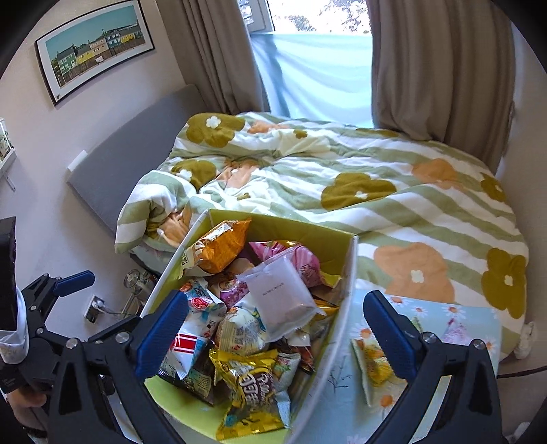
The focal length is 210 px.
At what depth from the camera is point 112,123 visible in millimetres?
807

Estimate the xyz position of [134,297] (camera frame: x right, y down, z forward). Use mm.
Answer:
(-948, 440, 1155)

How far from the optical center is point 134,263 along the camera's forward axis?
1.136 metres

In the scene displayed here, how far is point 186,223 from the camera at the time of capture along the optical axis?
28.26 inches

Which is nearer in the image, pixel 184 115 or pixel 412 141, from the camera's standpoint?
pixel 412 141

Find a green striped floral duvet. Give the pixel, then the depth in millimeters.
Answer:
(342,178), 783 millimeters

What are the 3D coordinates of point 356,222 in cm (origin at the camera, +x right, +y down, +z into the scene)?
(25.4, -3.3, 61.1)

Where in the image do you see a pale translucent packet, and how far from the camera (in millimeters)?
[279, 295], 246 millimeters

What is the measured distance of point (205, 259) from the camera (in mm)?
262

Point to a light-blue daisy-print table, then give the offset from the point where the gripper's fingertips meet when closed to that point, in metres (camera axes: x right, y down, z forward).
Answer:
(444, 318), offset (0.319, 0.122, 0.142)

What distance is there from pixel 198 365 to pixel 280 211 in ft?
1.783

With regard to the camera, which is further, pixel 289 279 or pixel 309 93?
pixel 309 93

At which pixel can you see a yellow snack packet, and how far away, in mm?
(374, 365), 241 mm

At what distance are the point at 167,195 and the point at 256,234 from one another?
0.505 m

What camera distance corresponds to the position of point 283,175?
0.881 m

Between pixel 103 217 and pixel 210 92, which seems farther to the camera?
pixel 210 92

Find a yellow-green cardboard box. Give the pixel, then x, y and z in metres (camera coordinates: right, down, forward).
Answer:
(338, 243), at (0.095, 0.014, 0.296)

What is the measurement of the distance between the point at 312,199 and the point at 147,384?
72.7 cm

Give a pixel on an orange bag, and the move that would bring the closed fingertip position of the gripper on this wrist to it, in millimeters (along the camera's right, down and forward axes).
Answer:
(219,249), offset (-76, -14, 153)

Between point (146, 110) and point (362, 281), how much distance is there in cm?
139.1

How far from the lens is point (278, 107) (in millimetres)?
1369

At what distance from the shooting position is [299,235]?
324mm

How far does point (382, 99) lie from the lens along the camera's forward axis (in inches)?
34.46
